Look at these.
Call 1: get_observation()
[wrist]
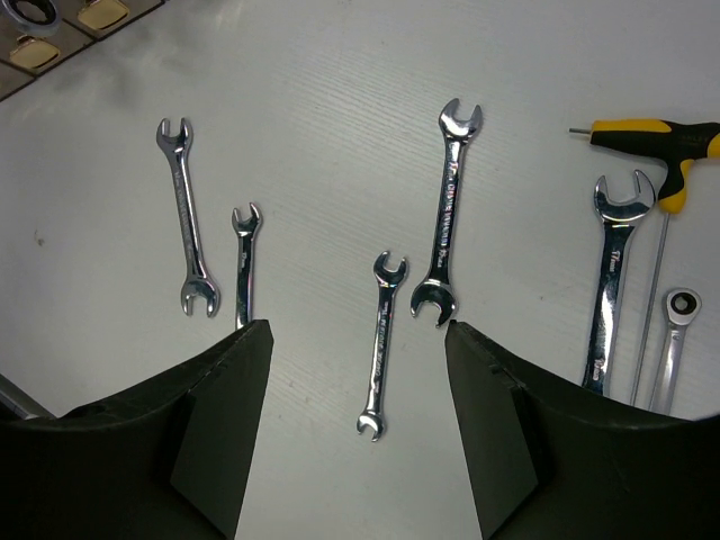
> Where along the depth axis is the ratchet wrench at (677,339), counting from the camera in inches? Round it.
10
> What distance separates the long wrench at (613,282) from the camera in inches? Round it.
11
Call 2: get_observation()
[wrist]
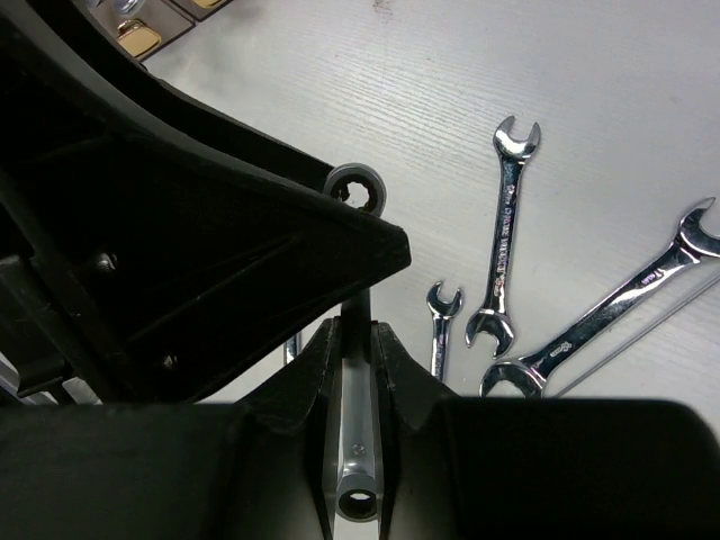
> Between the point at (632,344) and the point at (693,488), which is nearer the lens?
point at (693,488)
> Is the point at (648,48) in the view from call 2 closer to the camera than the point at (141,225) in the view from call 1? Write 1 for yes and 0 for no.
1
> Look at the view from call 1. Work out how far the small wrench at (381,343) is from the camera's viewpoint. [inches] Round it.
12
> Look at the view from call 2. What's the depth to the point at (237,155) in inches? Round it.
6
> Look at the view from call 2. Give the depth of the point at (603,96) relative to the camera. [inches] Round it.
11
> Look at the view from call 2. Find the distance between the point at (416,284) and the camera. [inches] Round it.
12
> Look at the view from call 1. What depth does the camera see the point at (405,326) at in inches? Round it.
12
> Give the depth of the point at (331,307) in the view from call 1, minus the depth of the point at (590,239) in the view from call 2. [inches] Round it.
2
